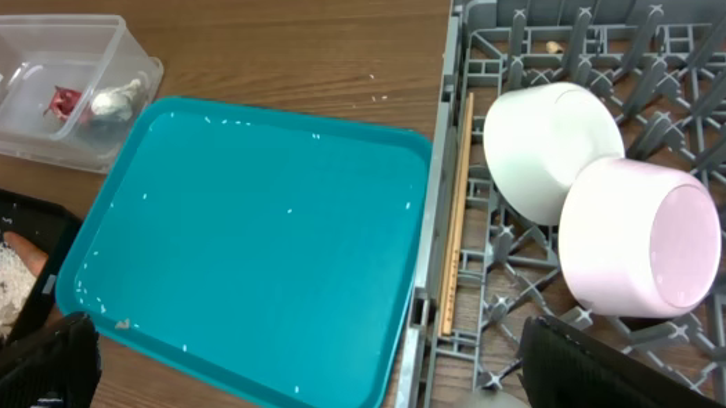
the white bowl located at (552, 133) breadth (millimetres)	105
the teal tray located at (245, 249) z distance from camera (millimetres)	495
the white bowl located at (552, 133) distance from the teal tray located at (245, 249) (millimetres)	321
